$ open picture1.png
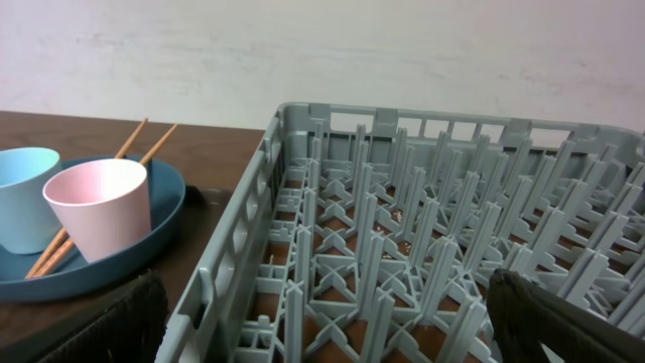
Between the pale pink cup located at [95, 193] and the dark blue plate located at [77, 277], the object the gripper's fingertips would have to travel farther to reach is the pale pink cup.
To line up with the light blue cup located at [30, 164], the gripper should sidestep left.
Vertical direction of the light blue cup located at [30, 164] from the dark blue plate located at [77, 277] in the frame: up
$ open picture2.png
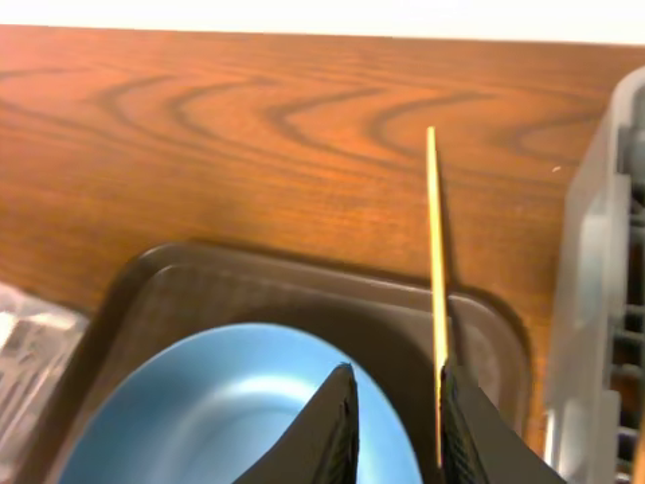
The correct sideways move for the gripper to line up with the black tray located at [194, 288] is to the left.
